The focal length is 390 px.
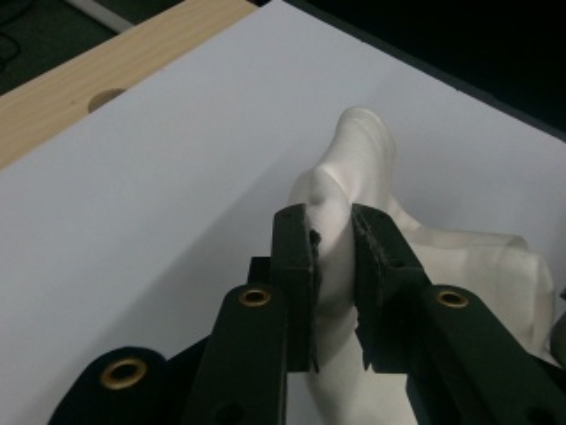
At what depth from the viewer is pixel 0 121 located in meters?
0.356

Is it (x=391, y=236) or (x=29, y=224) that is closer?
(x=391, y=236)

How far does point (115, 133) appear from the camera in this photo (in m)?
0.335

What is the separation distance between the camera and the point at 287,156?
34.2 centimetres

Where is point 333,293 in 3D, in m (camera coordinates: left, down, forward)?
(-0.012, 0.019, 0.089)

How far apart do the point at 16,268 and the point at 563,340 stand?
0.301 m

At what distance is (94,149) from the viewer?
12.72 inches

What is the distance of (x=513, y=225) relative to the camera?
1.072 feet

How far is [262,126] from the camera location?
1.176 feet

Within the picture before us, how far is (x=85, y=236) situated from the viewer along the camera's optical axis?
279mm

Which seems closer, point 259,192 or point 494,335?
point 494,335

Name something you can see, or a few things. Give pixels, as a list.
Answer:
- cloth (354, 167)

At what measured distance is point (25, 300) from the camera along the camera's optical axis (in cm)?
25.0

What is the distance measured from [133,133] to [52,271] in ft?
0.439

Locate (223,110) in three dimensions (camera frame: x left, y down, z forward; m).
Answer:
(0.056, -0.096, 0.364)

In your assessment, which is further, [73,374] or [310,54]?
[310,54]

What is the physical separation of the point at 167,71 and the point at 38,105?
0.410 feet

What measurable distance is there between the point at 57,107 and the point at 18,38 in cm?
139.0
